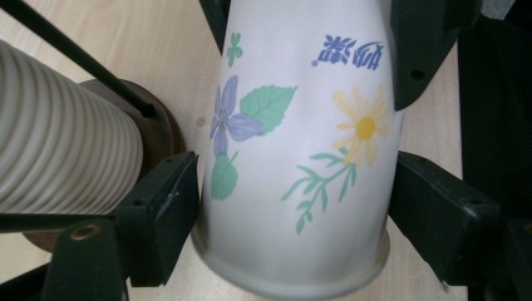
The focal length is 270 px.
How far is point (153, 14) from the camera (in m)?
0.199
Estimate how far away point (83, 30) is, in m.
0.203
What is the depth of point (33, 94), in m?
0.095
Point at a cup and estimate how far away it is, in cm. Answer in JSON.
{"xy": [290, 238], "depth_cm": 6.2}
